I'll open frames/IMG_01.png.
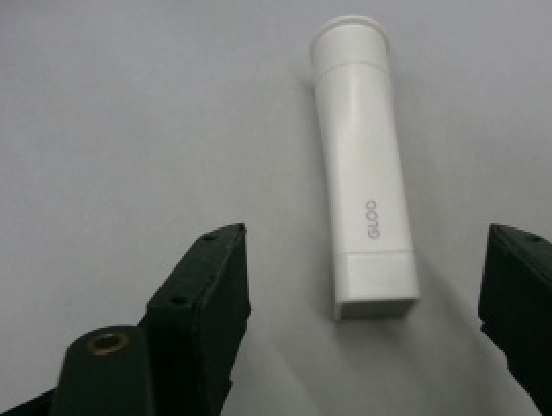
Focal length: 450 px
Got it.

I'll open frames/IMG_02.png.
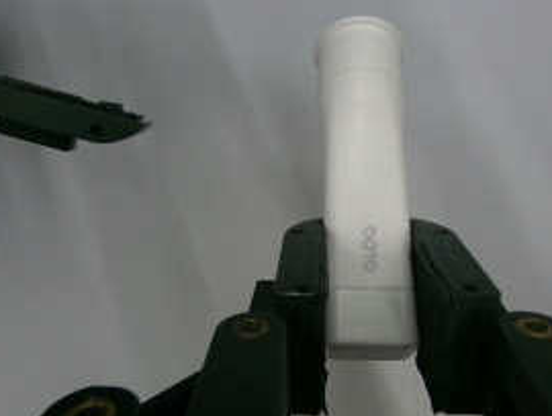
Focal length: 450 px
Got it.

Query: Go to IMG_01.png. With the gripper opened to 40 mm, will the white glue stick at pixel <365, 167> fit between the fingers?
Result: Yes
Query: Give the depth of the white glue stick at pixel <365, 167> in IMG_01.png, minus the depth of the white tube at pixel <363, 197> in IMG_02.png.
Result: 32 mm
